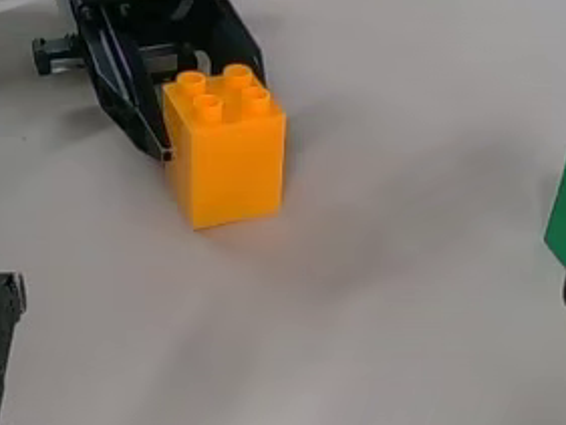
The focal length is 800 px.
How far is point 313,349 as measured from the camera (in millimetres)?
230

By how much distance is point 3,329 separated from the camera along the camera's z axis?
0.096m

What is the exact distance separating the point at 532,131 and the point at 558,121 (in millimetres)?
14

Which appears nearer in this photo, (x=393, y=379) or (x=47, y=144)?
(x=393, y=379)

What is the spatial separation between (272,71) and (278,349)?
0.557 feet

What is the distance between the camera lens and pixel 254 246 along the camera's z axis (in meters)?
0.268

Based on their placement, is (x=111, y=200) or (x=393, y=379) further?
(x=111, y=200)

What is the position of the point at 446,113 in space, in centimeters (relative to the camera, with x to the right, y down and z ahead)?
(6.7, -4.1, 33.2)

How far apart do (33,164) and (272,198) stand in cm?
10.2

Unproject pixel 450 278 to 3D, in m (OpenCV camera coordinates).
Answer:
(0.053, 0.021, 0.254)

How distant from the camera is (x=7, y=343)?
3.89 inches

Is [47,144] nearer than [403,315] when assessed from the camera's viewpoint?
No

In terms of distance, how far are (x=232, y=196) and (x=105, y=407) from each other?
8.6 cm

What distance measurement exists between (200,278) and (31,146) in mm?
112

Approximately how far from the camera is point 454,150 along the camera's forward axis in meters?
0.310

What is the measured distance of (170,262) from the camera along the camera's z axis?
26.3cm

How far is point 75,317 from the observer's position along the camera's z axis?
243 millimetres

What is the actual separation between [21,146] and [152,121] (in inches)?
2.94

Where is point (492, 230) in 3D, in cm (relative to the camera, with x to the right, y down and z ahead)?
(7.1, 0.6, 27.2)

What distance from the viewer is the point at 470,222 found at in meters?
0.276

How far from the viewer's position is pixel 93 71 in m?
0.296
